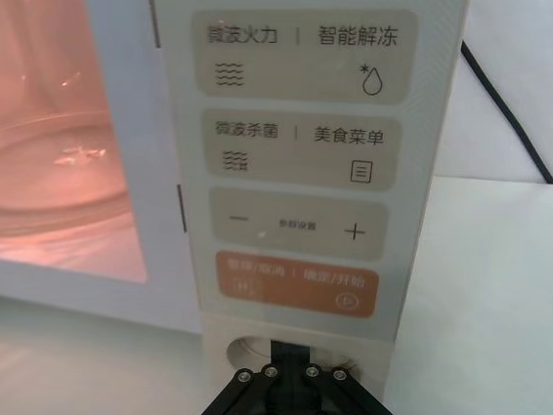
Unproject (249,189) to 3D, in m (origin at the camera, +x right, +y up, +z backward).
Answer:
(-0.008, 0.006, -0.120)

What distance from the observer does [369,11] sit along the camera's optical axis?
8.8 centimetres

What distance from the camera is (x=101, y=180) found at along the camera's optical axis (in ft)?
0.905

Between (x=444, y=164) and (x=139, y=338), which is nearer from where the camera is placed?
(x=139, y=338)

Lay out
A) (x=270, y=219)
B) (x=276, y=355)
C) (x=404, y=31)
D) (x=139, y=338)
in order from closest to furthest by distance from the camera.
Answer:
(x=404, y=31) → (x=270, y=219) → (x=276, y=355) → (x=139, y=338)

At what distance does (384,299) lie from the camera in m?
0.131

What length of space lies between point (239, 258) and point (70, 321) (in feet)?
0.516

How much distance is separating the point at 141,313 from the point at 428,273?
19.0 centimetres

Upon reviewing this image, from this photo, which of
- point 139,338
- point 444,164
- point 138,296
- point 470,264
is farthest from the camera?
point 444,164

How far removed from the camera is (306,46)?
0.311 ft

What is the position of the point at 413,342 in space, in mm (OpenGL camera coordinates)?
(79, -77, -223)

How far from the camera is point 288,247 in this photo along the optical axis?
0.128m

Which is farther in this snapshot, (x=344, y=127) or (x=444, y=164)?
(x=444, y=164)

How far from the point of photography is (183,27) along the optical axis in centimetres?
9.9

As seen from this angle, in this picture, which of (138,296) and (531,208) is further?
(531,208)

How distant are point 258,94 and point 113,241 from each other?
0.155 m

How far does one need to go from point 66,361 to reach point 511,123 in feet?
1.310

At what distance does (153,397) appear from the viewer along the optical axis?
0.632 feet

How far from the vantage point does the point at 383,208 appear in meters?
0.113

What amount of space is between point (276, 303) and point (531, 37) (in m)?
0.328

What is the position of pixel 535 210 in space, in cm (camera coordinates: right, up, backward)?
(22.6, -0.2, -33.7)

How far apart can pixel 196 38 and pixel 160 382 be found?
173mm

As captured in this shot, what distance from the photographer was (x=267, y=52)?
9.7 cm
